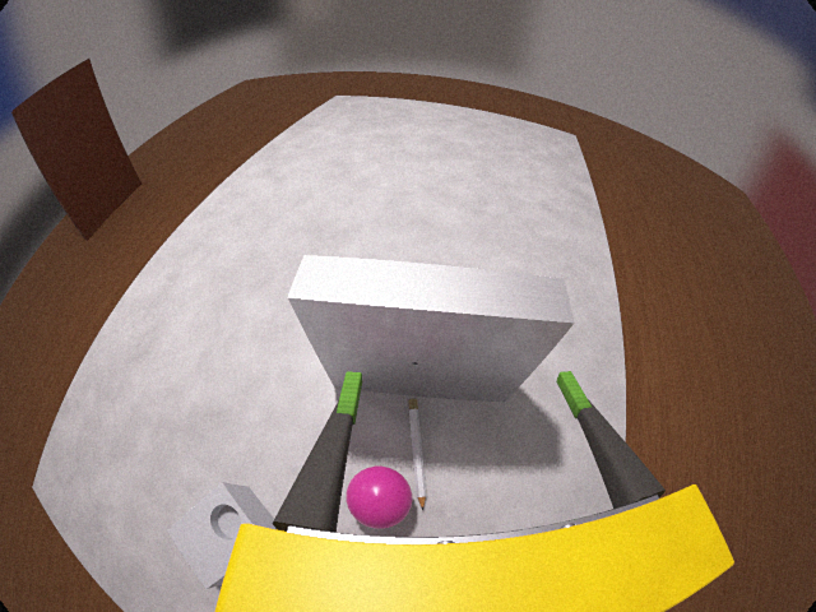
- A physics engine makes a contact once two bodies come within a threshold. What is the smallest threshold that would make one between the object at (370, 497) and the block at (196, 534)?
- 8cm
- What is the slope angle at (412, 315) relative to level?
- 89 degrees
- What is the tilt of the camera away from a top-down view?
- 35 degrees
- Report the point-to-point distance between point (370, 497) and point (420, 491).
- 7cm
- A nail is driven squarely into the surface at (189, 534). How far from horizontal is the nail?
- 90 degrees
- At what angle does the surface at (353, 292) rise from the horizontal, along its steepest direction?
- 0 degrees
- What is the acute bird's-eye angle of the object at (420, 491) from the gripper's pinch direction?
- 85 degrees
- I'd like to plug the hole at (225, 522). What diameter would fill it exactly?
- 4cm
